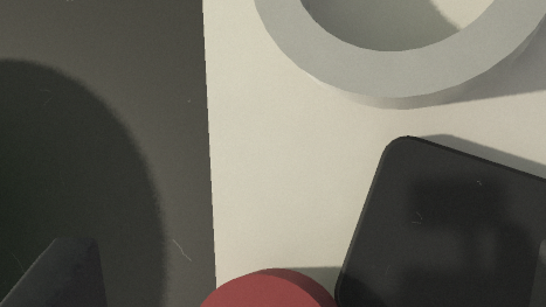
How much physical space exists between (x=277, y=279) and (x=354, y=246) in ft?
0.10

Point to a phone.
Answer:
(479, 250)

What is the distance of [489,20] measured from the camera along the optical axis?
16.5 cm

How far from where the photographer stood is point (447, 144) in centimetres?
18.9

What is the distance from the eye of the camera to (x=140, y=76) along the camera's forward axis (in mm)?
232

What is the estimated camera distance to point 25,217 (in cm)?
24.5

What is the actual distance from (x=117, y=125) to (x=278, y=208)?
81mm

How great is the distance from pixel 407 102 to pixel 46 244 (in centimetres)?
16.7

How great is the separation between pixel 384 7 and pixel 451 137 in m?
0.06

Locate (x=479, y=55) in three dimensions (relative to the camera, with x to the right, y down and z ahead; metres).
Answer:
(0.065, -0.031, 0.165)

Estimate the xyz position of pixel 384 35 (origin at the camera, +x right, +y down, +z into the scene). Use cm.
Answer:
(4.2, -4.4, 20.0)

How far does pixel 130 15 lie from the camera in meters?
0.24

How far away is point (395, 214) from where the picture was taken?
0.605 feet

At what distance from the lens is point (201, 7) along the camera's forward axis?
226 mm

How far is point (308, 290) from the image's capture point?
0.605 feet
